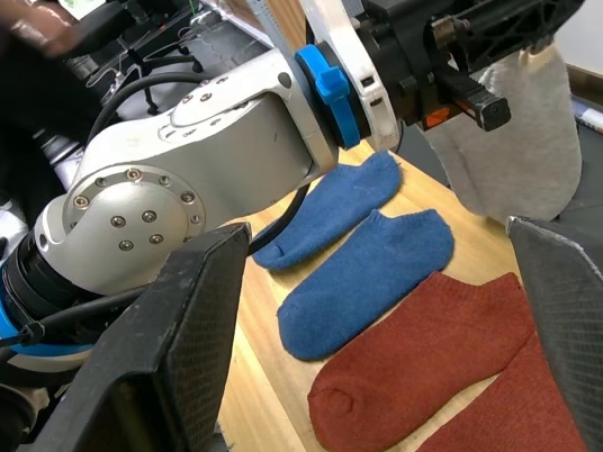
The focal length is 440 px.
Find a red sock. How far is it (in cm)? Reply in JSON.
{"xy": [452, 334], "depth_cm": 34.9}
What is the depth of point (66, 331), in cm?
20.7
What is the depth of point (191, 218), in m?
0.184
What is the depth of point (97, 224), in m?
0.174
